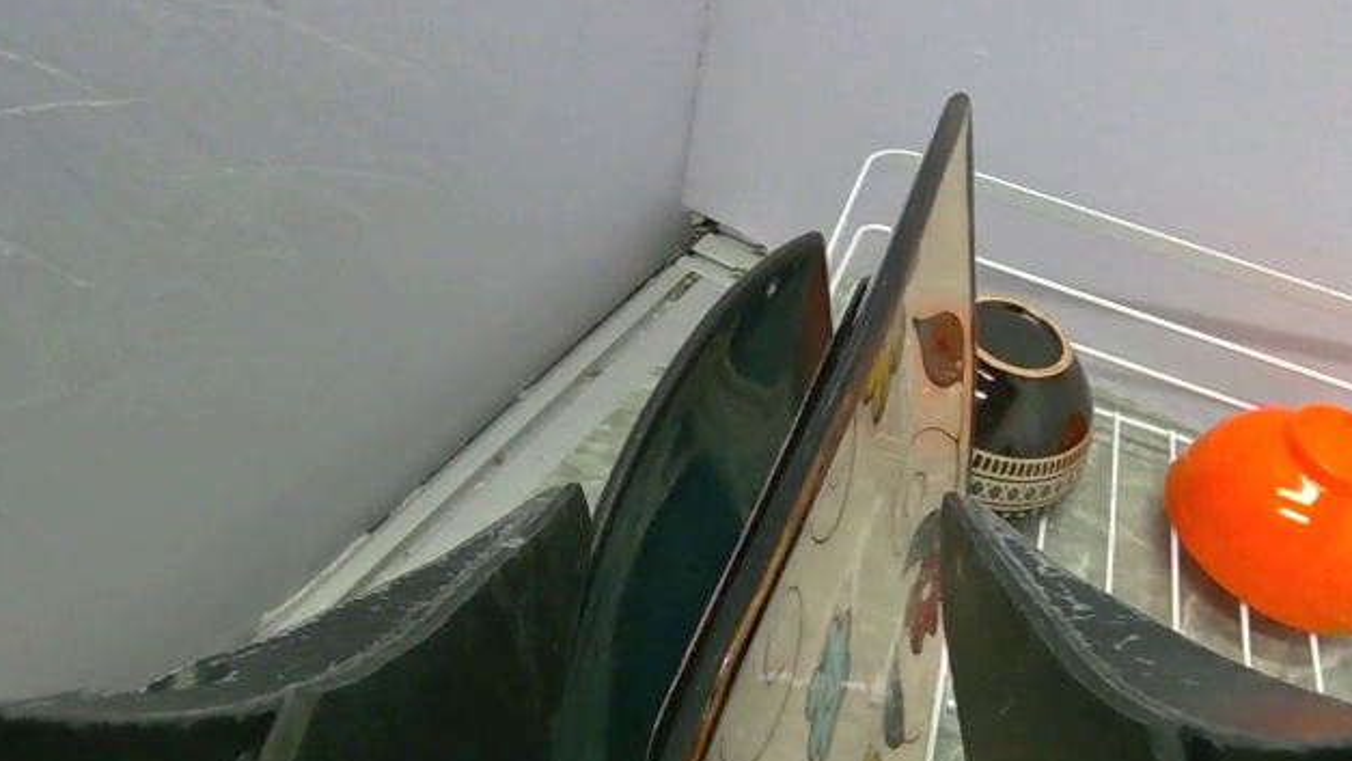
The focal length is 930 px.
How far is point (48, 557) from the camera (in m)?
0.275
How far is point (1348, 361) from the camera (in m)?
0.453
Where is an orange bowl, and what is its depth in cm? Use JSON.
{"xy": [1288, 488], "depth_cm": 38.7}
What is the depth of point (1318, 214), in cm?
42.7
